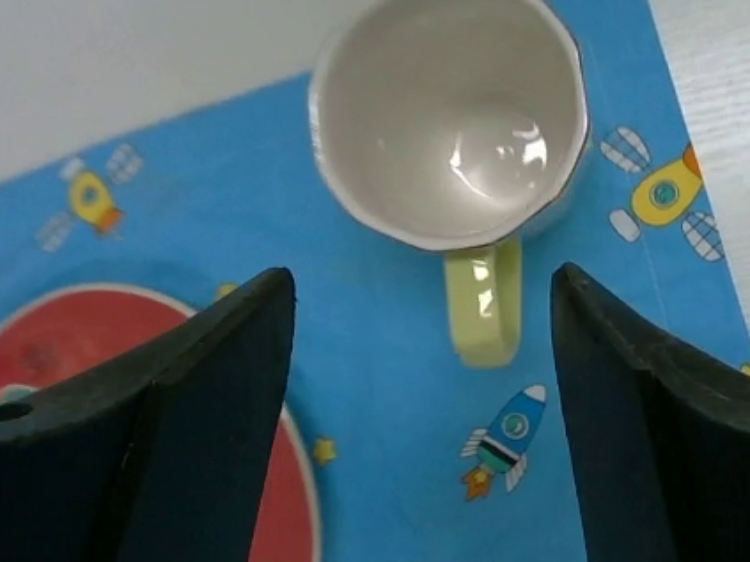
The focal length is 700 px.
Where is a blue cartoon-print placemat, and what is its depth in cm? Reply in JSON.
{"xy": [183, 206], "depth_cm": 34.7}
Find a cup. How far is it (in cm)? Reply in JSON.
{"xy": [447, 103], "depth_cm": 23.8}
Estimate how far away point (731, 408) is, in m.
0.075
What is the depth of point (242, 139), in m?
0.343
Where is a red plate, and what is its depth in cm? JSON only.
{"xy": [84, 325], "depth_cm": 33.9}
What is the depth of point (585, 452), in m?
0.115
